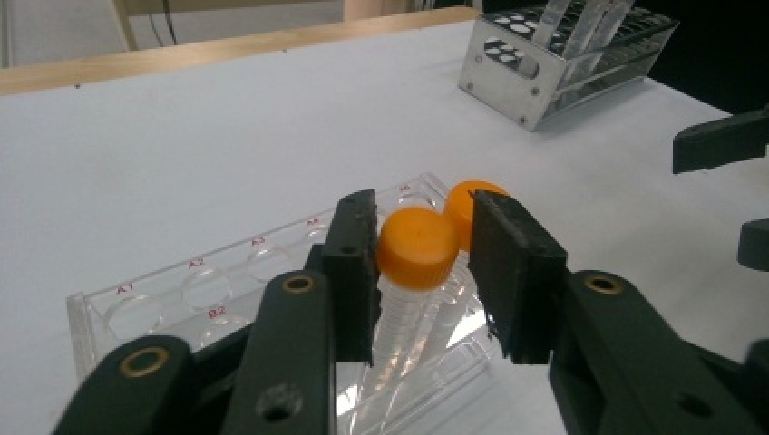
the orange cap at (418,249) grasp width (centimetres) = 1.8
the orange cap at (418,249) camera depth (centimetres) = 8.9
